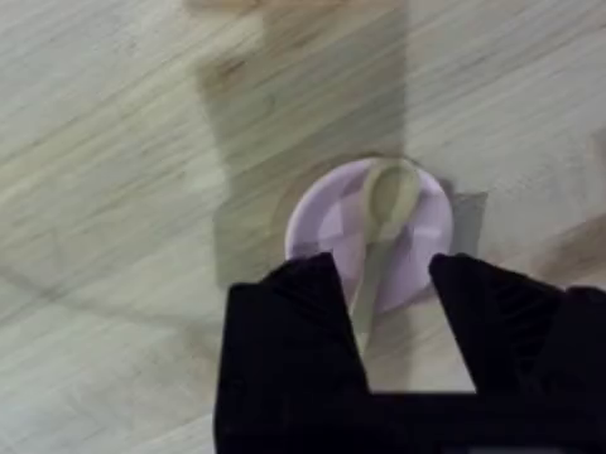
how far is the surface at <302, 155> from the surface at <429, 125> in real life
Reply in plain English.
Answer:
About 59 millimeters.
Does the gap between the lens and the surface at <429, 125> exceed 90 millimeters? Write 1 for yes and 0 for no.
Answer:
1
Judging from the image, how far is the surface at <134, 391> from the surface at <35, 280>? Reply in plain English.
Answer:
78 millimeters
For the surface at <23, 416> and the surface at <13, 150>, whose distance to the camera is larger? Reply in plain English.
Answer:
The surface at <23, 416> is the more distant one.
Is the surface at <308, 96> less than 94 millimeters from the camera? Write 1 for yes and 0 for no.
Answer:
0
